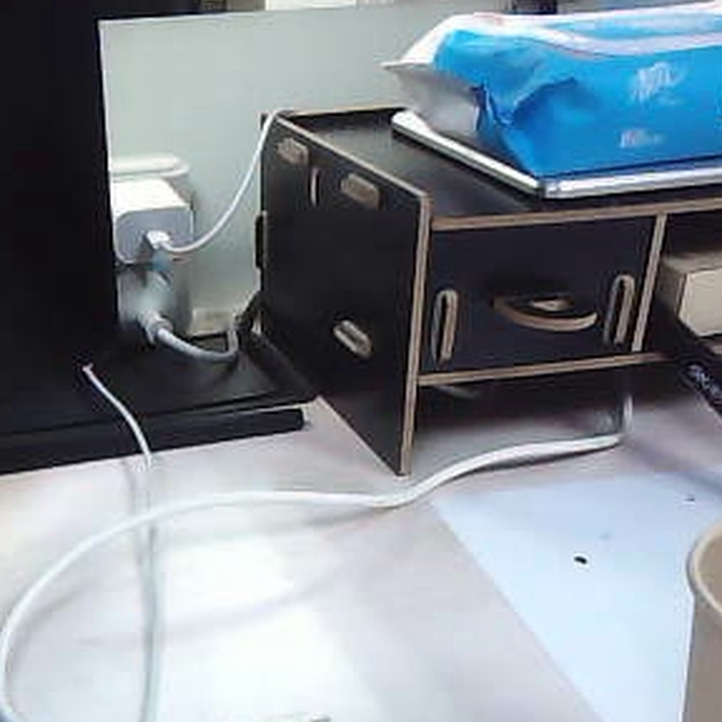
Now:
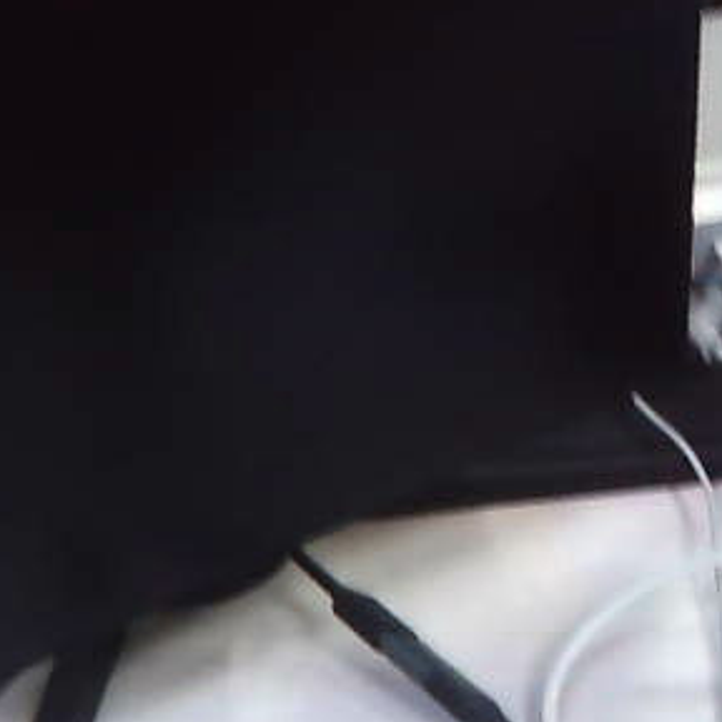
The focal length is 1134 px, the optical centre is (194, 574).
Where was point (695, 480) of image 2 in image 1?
[138, 447]
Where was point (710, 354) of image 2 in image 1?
[153, 335]
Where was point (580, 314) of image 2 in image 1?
[12, 290]
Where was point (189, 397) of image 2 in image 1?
out of view
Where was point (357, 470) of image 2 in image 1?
out of view
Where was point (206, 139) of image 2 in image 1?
out of view
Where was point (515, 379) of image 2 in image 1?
out of view
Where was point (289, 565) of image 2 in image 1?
out of view
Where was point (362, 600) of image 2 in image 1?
out of view
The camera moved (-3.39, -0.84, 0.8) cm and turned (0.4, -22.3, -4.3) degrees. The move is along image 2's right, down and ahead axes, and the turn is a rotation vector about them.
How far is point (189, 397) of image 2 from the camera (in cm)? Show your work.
Same point in image 1: out of view, so can't triangulate
Depth ~ 35.7 cm
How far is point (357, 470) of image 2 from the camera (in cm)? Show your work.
Same point in image 1: out of view, so can't triangulate
Depth ~ 40.5 cm
